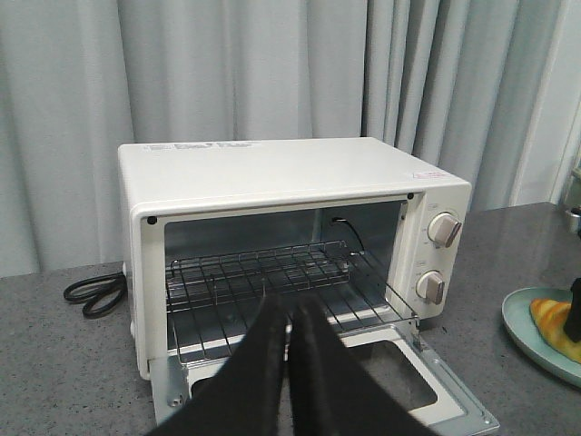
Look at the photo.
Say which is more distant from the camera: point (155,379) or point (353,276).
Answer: Point (353,276) sits farther back.
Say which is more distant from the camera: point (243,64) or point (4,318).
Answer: Point (243,64) sits farther back.
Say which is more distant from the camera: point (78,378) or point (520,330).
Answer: Point (520,330) sits farther back.
